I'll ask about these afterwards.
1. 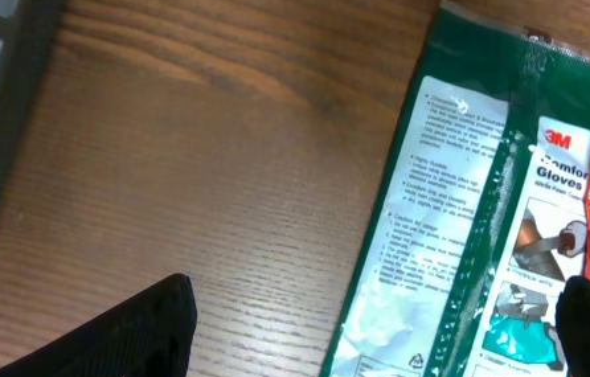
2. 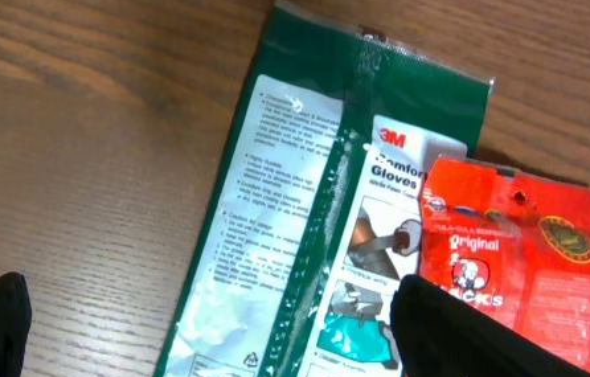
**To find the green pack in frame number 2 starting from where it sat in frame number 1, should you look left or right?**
left

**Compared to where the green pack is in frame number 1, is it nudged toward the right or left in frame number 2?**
left

